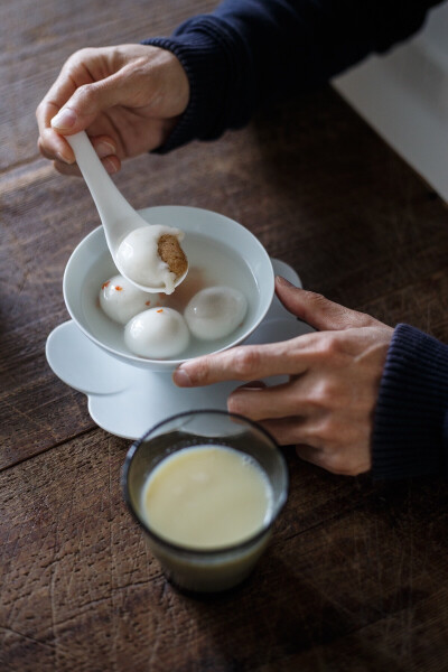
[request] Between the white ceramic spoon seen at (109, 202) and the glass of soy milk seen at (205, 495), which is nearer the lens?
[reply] The glass of soy milk
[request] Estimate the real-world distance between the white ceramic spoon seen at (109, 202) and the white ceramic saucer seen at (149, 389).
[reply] 125 millimetres
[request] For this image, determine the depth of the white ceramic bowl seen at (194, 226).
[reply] 628 millimetres
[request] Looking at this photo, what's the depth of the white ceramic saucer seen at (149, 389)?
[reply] 583 millimetres
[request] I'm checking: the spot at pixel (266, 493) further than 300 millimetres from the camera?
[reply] Yes
